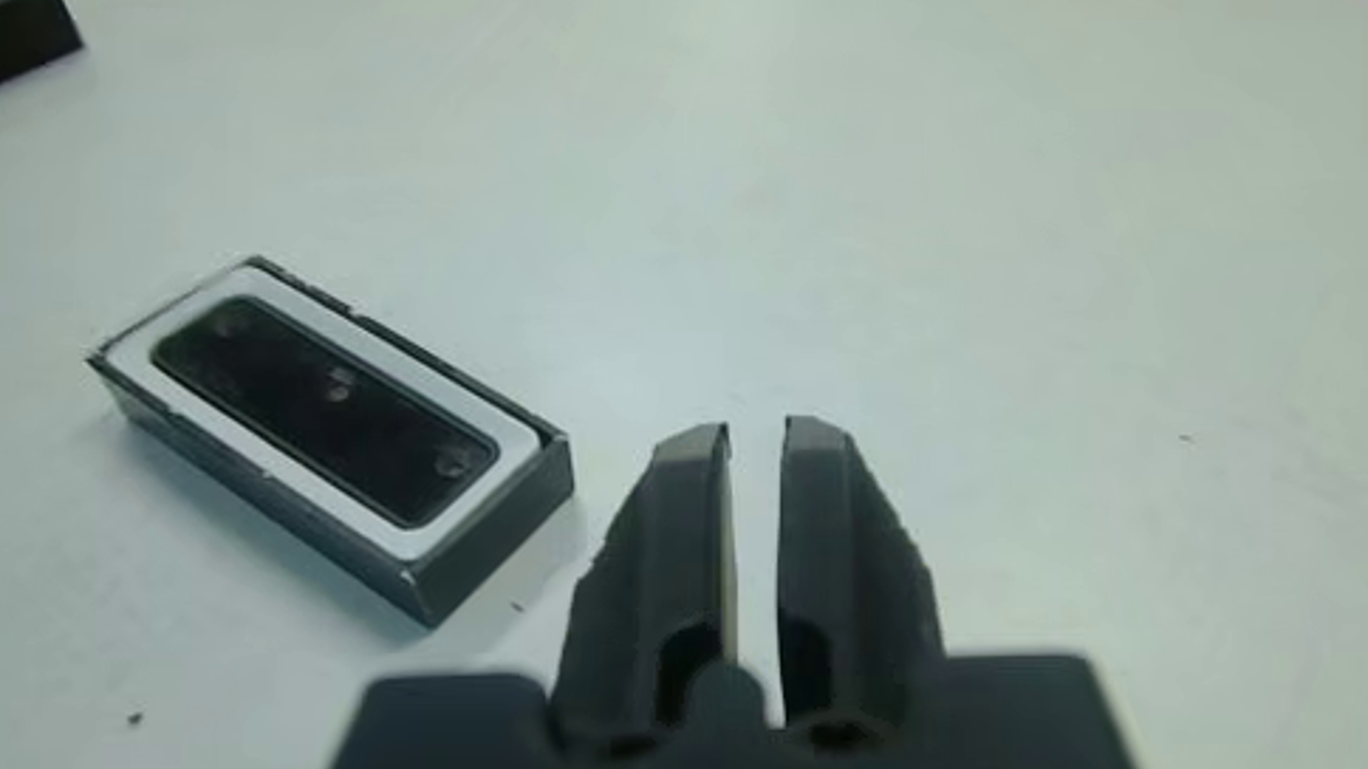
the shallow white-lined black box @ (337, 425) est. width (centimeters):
5.2
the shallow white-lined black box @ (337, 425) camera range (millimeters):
192
